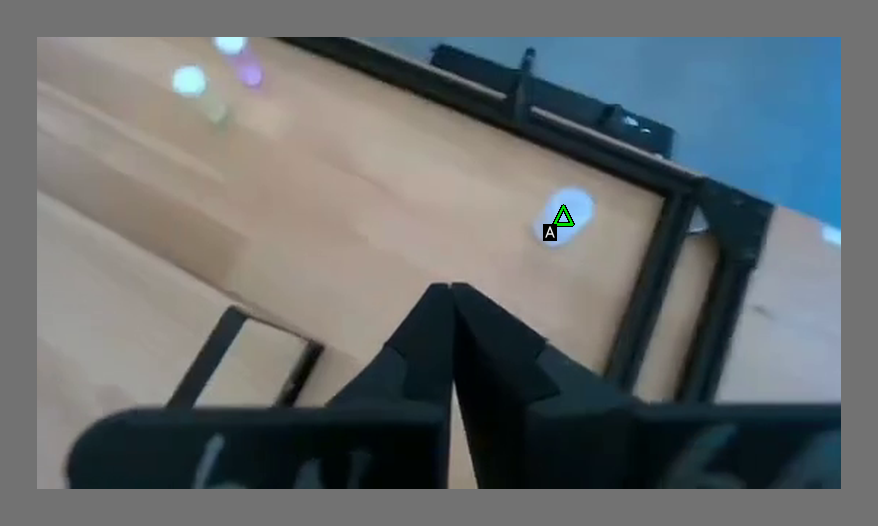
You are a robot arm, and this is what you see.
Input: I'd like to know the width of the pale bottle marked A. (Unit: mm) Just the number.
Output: 33
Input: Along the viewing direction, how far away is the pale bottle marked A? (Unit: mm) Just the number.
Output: 358
